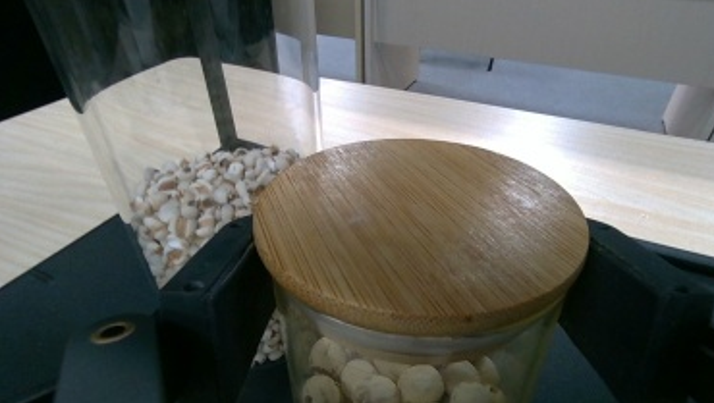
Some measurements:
**What's the distance between the short jar near <421, 297> and the spot at pixel <653, 365>? (Unit: inches) Reply in plain English.**
Around 1.7 inches.

**From the camera's point of view, which is nearer: the short jar near <421, 297> or the spot at pixel <655, 170>? Reply in plain English.**
The short jar near <421, 297> sits closer.

**Work out how far the bamboo lid near <421, 232> is from the camera's viewpoint. (Unit: inches) Reply in plain English.**
Maybe 3.1 inches.

